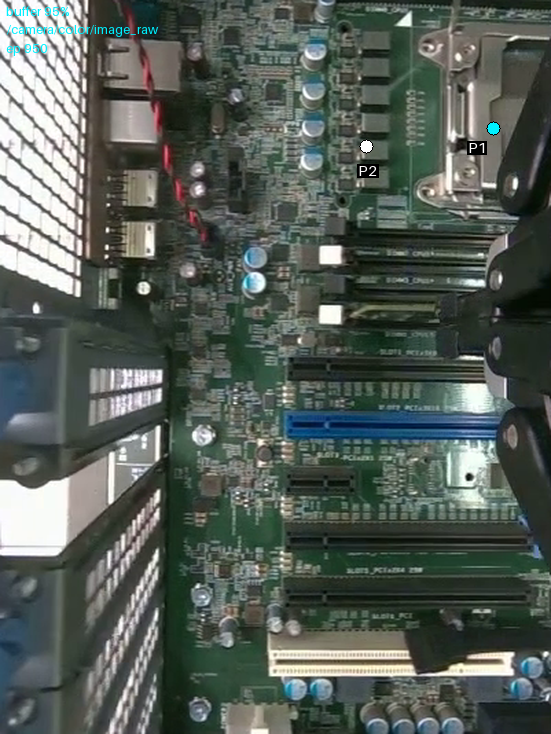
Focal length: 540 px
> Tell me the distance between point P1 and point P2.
2.0 inches
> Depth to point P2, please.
7.7 inches
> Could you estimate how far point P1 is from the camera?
7.9 inches
